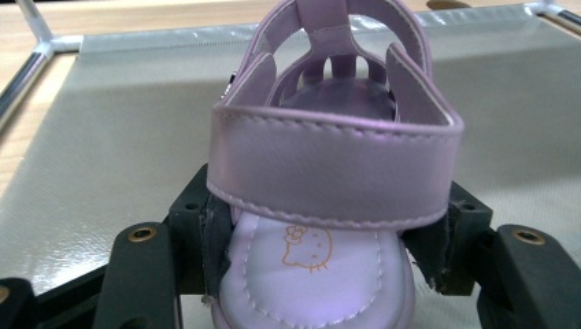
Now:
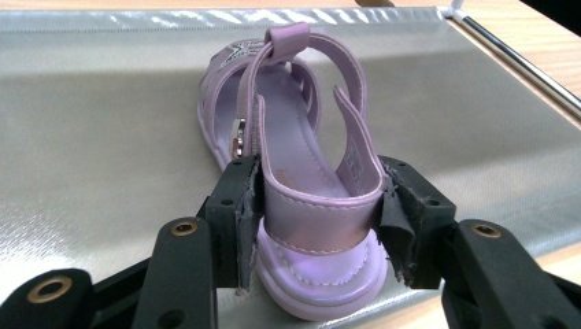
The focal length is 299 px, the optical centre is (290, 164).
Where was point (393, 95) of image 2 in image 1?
[486, 95]
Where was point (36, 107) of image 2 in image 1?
[131, 114]
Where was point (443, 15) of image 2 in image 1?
[533, 12]
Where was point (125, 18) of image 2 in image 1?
[205, 33]
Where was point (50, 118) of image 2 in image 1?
[142, 123]
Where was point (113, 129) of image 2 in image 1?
[198, 133]
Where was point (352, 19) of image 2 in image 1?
[428, 22]
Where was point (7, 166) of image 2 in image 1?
[108, 166]
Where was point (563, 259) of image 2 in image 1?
out of view
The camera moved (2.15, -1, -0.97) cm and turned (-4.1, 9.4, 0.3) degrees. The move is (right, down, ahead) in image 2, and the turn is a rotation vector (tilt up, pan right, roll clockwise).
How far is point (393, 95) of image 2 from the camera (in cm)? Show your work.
Match in image 1: (486, 95)
Lens distortion: small
With the camera's turn undone = (486, 95) rotated by (4.1, -9.4, -0.3) degrees = (425, 78)
Parallax in x = 425 - 393 = 32 px
Pixels from centre = 425 - 290 = 135 px
Depth = (focal length * move right - pixels from centre * move ahead) / parallax = (299 * 2.15 - 135 * (-0.97)) / 32 = (642.85 - (-130.95)) / 32 = 773.8 / 32 = 24.2 cm
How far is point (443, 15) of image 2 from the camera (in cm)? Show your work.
Match in image 1: (533, 12)
Lens distortion: small
With the camera's turn undone = (533, 12) rotated by (4.1, -9.4, -0.3) degrees = (467, 2)
Parallax in x = 467 - 443 = 24 px
Pixels from centre = 467 - 290 = 177 px
Depth = (focal length * move right - pixels from centre * move ahead) / parallax = (299 * 2.15 - 177 * (-0.97)) / 24 = (642.85 - (-171.69)) / 24 = 814.54 / 24 = 33.9 cm
